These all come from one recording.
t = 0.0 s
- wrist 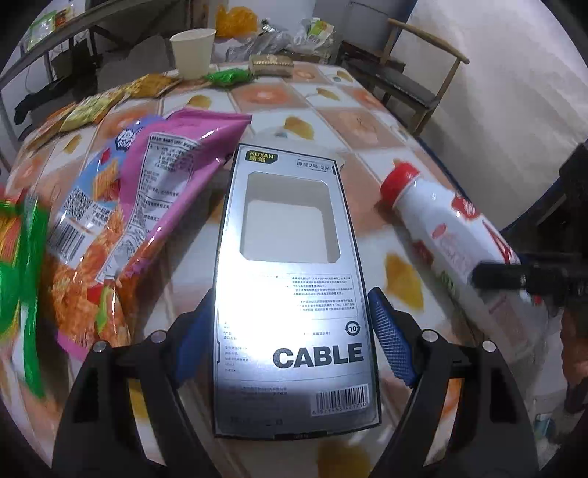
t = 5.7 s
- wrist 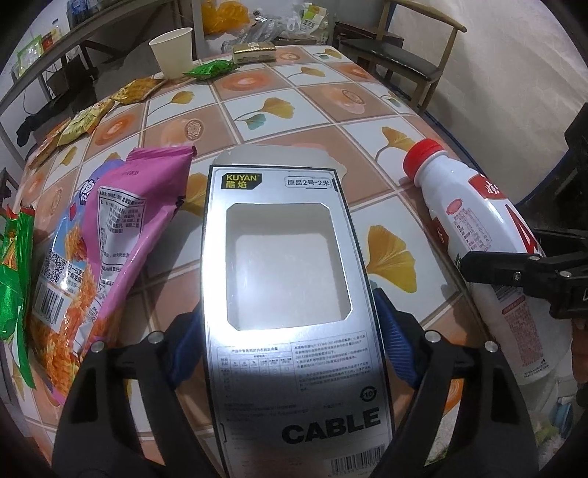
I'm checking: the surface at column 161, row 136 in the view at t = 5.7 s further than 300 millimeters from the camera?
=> Nope.
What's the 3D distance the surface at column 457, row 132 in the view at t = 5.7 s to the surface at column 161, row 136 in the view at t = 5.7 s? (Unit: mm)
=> 1480
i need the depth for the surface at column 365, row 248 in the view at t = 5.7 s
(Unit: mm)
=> 145
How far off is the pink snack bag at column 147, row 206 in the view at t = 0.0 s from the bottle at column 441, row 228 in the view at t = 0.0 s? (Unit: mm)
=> 198
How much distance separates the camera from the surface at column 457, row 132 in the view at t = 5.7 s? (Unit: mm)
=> 1004
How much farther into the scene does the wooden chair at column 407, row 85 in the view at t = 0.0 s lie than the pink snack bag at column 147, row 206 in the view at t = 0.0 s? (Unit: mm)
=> 609
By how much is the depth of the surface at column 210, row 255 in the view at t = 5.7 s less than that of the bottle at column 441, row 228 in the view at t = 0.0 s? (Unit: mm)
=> 37
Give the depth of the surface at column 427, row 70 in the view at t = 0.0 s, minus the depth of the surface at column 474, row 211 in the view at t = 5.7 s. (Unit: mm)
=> 904
